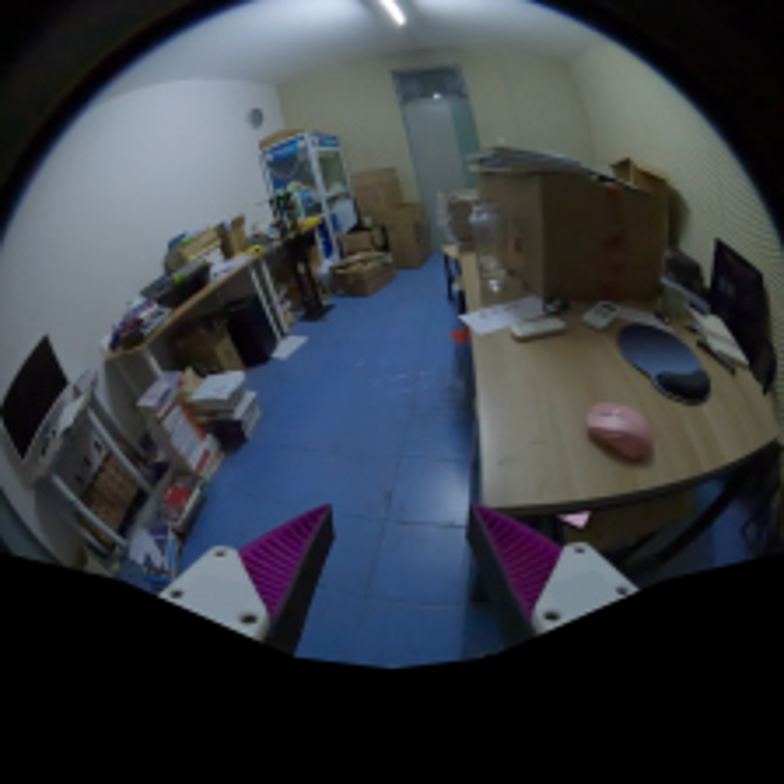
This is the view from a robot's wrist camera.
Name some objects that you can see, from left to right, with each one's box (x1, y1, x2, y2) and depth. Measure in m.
1. cardboard box: [172, 318, 245, 371]; 1.733 m
2. cardboard box: [214, 217, 248, 259]; 1.968 m
3. white paper sheet: [273, 336, 308, 360]; 2.264 m
4. cardboard box: [332, 252, 396, 298]; 2.594 m
5. cardboard box: [340, 231, 374, 256]; 2.984 m
6. cardboard box: [350, 168, 402, 224]; 2.775 m
7. cardboard box: [385, 203, 430, 270]; 2.887 m
8. white paper sheet: [458, 298, 546, 336]; 0.615 m
9. clear plastic bottle: [469, 203, 508, 294]; 0.617 m
10. cardboard box: [480, 172, 668, 301]; 0.520 m
11. pink computer mouse: [588, 402, 654, 462]; 0.306 m

